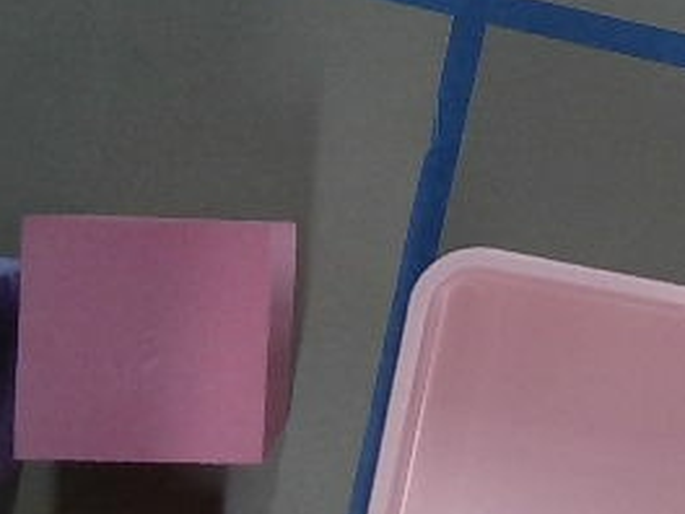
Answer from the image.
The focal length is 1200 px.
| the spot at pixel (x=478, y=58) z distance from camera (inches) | 13.9 |
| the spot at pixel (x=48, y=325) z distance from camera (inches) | 12.0 |
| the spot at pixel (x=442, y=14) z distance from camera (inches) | 13.9 |
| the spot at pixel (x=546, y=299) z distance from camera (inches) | 13.9 |
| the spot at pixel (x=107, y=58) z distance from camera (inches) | 14.1 |
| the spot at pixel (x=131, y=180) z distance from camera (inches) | 14.2 |
